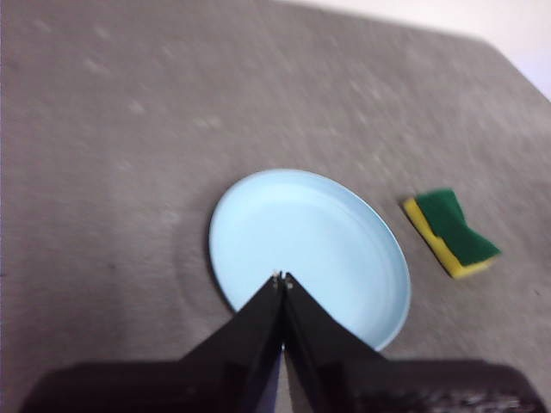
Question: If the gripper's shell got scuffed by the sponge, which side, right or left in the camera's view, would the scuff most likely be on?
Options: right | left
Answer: right

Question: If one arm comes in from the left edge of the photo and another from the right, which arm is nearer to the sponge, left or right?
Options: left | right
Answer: right

